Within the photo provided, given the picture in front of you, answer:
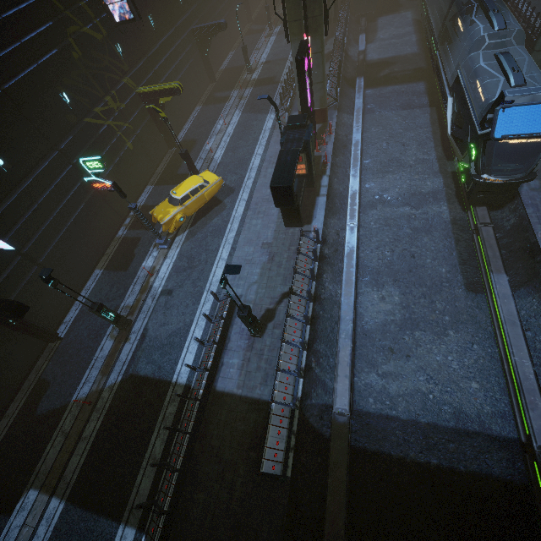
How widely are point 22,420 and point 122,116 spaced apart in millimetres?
19527

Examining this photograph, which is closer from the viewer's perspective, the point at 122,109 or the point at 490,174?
the point at 490,174

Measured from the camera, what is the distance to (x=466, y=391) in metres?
11.0

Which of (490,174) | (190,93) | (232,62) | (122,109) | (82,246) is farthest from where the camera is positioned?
(232,62)

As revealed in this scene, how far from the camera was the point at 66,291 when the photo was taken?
54.0ft

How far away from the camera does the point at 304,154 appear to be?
628 inches

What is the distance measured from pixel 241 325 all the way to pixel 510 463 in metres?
11.5

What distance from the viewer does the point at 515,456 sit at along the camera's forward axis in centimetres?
966

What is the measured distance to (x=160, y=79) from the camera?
23.2 meters

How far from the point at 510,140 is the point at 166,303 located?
18.2 meters

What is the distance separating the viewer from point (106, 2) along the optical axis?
16922 mm

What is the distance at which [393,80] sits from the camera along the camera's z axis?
2484cm

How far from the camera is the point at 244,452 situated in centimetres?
1055

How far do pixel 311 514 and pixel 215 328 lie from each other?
804 cm

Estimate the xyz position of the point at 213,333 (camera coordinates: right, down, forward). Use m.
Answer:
(-2.77, 3.05, 13.12)

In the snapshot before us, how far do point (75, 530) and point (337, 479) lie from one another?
10.2m

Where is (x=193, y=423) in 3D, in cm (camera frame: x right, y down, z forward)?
(-310, 615, 1085)

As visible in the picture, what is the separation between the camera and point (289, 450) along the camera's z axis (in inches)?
401

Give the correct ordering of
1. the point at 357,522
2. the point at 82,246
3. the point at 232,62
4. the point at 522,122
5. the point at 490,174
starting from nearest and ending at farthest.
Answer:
the point at 357,522, the point at 522,122, the point at 490,174, the point at 82,246, the point at 232,62

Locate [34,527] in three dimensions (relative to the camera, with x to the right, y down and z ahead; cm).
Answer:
(-935, 1018, 1070)

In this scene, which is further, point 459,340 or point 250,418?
point 459,340

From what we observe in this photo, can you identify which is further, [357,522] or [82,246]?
[82,246]

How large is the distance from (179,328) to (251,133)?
17.4 meters
